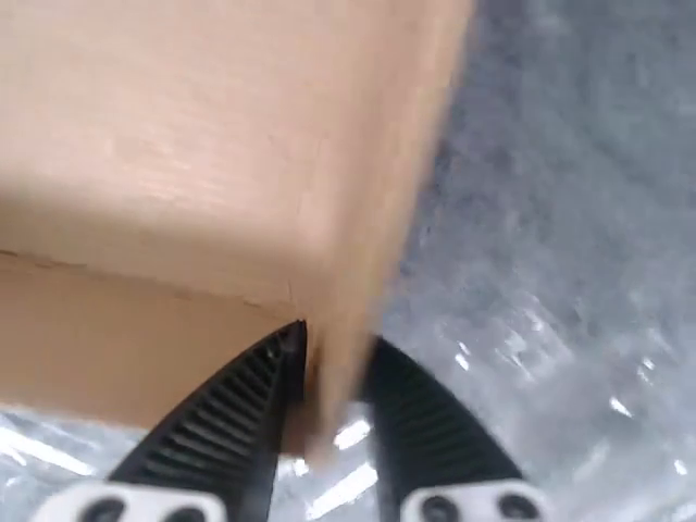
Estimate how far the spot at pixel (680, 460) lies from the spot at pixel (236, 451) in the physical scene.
0.163 meters.

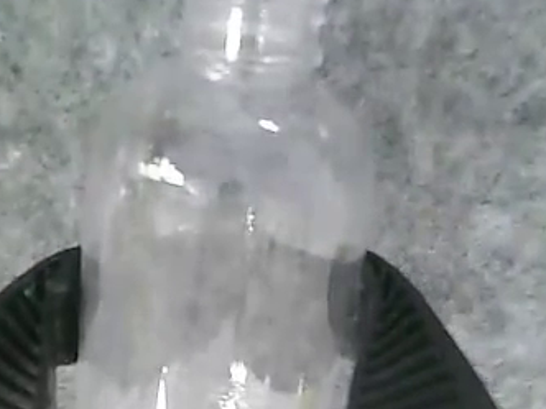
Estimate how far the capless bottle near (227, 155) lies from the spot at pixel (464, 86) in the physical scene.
0.041 meters.

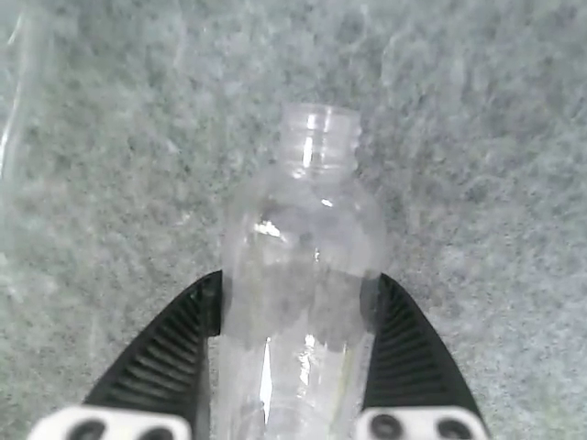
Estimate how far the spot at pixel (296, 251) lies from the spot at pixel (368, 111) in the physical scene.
0.045 meters.

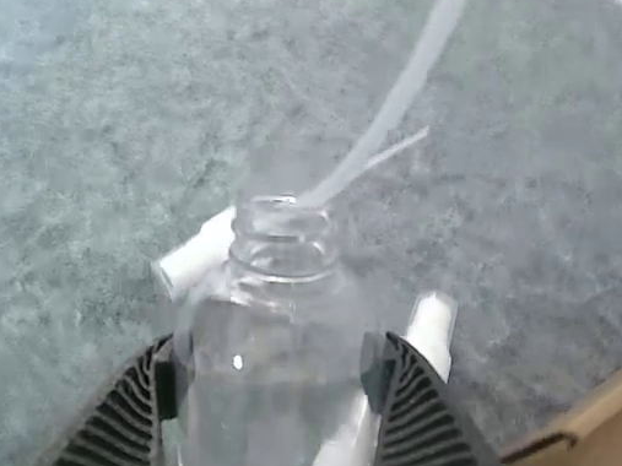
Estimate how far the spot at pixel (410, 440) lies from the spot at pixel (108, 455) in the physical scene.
0.049 meters.

